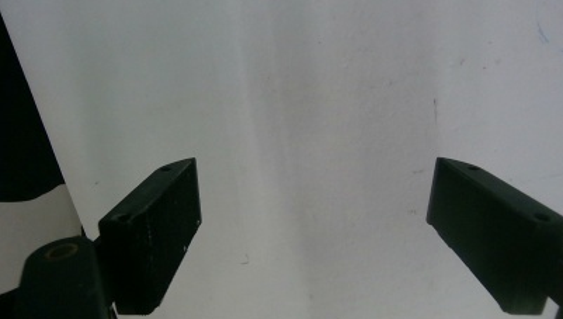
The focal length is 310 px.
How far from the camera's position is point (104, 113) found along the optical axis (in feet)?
0.601

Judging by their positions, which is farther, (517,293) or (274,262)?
(274,262)

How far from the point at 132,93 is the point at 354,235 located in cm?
16.3

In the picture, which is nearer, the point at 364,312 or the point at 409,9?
the point at 409,9

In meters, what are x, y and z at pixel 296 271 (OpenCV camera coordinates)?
(0.010, 0.075, 0.204)

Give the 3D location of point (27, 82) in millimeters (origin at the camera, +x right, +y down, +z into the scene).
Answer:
(-157, -48, 190)

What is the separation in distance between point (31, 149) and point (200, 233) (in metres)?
0.187

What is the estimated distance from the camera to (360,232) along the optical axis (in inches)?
7.80

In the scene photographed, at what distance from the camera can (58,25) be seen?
0.569 ft

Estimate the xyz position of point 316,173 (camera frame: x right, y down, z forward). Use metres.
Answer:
(0.022, 0.009, 0.190)

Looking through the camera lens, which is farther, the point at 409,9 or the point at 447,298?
the point at 447,298

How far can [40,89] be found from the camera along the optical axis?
18.1cm

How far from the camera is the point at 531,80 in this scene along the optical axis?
17.9 cm

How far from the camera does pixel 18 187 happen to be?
0.946 feet

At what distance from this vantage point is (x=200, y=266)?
0.203m

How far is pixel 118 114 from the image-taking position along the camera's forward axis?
0.183m

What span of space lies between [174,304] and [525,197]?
0.209 meters

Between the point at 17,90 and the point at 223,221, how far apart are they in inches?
7.88

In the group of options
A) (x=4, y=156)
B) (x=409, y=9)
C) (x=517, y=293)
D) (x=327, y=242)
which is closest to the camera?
(x=517, y=293)

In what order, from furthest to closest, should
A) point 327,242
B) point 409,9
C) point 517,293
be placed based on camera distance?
point 327,242 → point 409,9 → point 517,293

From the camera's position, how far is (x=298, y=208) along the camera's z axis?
0.195 metres
